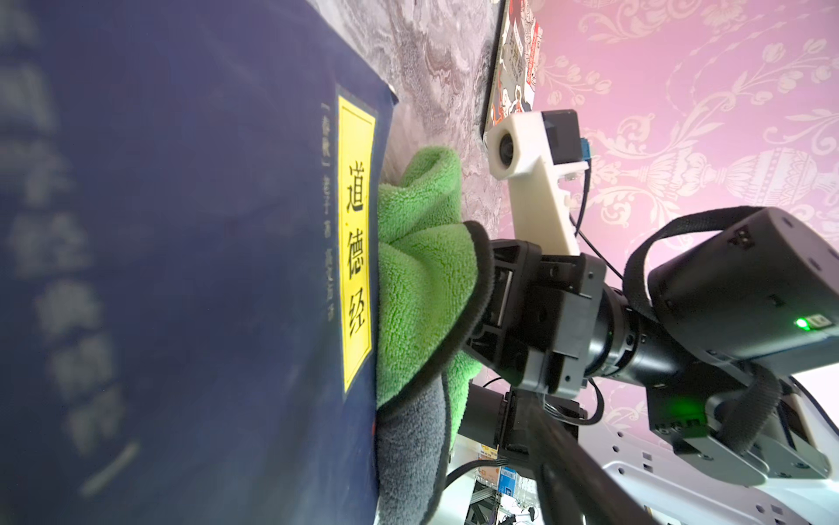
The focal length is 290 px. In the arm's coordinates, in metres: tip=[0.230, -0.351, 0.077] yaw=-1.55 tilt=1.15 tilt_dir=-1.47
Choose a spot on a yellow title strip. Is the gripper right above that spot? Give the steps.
Yellow title strip: pixel (357, 272)
Where the gripper would land: (345, 395)
Offset right in the image ≈ 0.023 m
Offset up in the image ≈ 0.035 m
Image right, in the arm's axes = (cos(yaw), sin(yaw)) = (cos(-1.55), sin(-1.55)) = (0.021, -1.000)
Image up, in the arm's axes = (-sin(yaw), cos(yaw)) = (1.000, 0.021)
Move = offset right · image right + offset up · image up = 0.023 · (0.021, -1.000) + 0.035 · (1.000, 0.021) = (0.035, -0.022) m
Target = tip + move = (0.230, -0.351) + (0.035, -0.022) = (0.265, -0.373) m
Distance to move = √(0.035² + (-0.022)²) = 0.041 m
Lined up (within 0.02 m)? 0.041 ≥ 0.02, so no
